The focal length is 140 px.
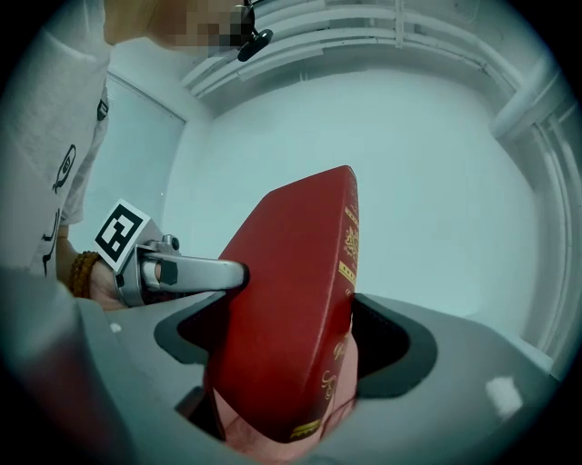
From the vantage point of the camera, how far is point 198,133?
1146 millimetres

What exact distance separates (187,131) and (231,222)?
3.731 feet

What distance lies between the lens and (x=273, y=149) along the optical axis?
0.907m

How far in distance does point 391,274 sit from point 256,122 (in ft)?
4.881

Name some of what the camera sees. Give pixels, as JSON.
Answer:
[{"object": "thick book", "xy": [281, 336]}]

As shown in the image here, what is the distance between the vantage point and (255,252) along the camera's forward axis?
0.116 meters

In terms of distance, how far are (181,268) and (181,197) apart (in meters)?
1.394

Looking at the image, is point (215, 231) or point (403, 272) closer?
point (403, 272)

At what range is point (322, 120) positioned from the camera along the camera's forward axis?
0.801m

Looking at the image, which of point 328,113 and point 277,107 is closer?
point 328,113

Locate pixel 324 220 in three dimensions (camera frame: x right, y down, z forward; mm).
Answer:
(27, -6, 104)

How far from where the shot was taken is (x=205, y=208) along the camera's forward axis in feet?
3.512

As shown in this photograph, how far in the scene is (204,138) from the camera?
1217mm

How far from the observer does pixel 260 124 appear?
0.987m

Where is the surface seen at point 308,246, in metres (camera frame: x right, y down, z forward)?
(0.014, 0.013, 0.096)

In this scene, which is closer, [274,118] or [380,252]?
[380,252]

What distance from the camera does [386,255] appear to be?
0.606 m

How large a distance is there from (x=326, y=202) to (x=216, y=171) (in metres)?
1.282
